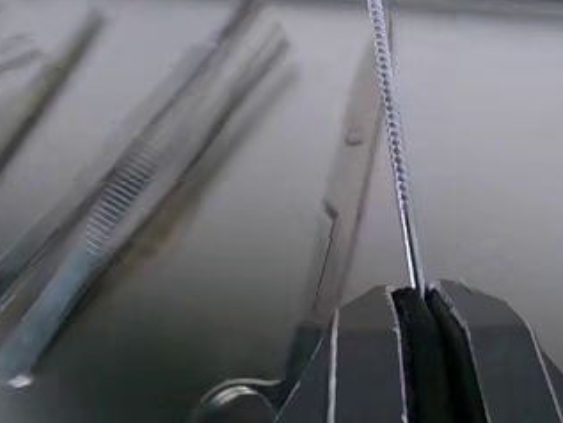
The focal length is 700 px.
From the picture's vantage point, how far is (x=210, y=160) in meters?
0.199

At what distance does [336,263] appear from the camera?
167mm

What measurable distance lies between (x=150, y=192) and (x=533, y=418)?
6.02 inches

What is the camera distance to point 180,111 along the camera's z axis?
0.213 m

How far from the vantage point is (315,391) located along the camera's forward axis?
6.6cm

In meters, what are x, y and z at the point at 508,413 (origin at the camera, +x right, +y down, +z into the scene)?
(0.020, 0.018, 0.060)

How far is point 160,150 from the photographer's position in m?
0.207

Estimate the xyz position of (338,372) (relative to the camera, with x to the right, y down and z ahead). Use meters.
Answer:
(0.006, 0.016, 0.068)

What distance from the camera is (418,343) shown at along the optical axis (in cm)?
7.7

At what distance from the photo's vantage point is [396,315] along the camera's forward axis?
7.9 centimetres

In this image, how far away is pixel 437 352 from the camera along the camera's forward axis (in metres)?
0.075

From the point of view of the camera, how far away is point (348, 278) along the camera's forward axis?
163 mm

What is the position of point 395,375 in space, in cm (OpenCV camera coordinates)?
(1.1, 1.6, 6.6)
